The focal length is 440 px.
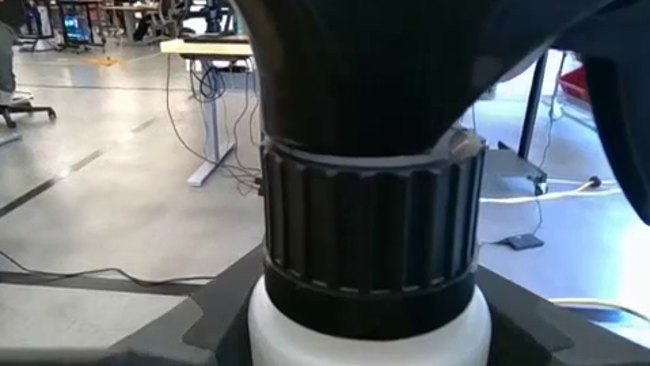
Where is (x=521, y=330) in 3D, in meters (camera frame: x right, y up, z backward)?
(0.030, -0.022, -0.067)

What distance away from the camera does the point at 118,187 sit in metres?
2.33

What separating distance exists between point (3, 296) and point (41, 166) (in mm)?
1333

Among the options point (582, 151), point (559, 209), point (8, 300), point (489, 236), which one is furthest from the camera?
point (582, 151)

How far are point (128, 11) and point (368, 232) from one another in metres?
5.58

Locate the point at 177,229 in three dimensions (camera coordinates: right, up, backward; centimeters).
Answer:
(-66.6, -21.0, -196.2)

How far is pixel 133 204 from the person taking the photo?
216.8 cm

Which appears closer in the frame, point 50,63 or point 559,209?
point 559,209

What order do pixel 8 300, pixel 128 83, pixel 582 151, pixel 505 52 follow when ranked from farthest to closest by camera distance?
pixel 128 83 > pixel 582 151 > pixel 8 300 > pixel 505 52

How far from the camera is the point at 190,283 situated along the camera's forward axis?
1.59 m

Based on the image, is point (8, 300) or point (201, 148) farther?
point (201, 148)

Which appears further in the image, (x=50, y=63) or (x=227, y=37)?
(x=50, y=63)

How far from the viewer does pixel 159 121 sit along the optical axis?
349.7 cm

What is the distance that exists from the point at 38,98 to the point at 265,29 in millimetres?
4751

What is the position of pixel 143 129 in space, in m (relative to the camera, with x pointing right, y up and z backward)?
(-1.378, 0.405, -3.301)

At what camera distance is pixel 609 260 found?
1.95m

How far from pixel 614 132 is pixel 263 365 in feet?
0.25

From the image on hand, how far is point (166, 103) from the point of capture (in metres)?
3.91

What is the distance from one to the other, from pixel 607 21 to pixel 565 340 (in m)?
0.05

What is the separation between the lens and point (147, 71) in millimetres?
4934

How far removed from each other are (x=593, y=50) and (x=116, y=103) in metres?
4.37

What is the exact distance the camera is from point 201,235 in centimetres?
192.4

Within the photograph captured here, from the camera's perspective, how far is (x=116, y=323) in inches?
54.29
